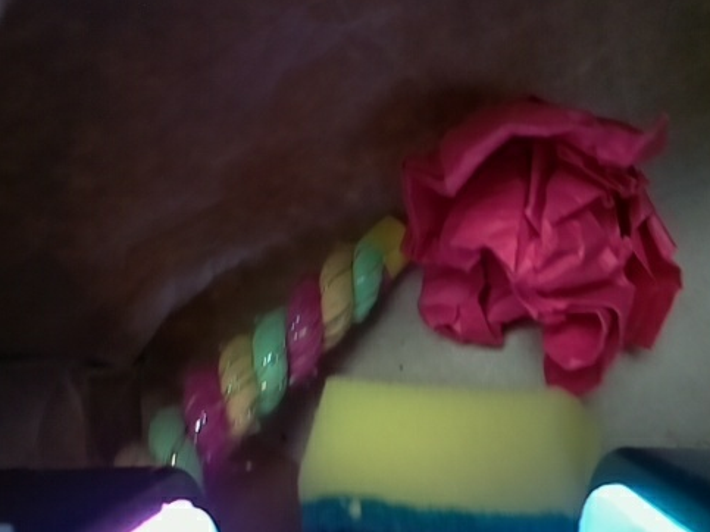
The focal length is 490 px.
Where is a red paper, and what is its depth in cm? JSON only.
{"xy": [532, 218], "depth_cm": 8.3}
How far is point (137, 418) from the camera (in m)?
0.126
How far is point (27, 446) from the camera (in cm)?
9.8
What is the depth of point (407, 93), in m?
0.101
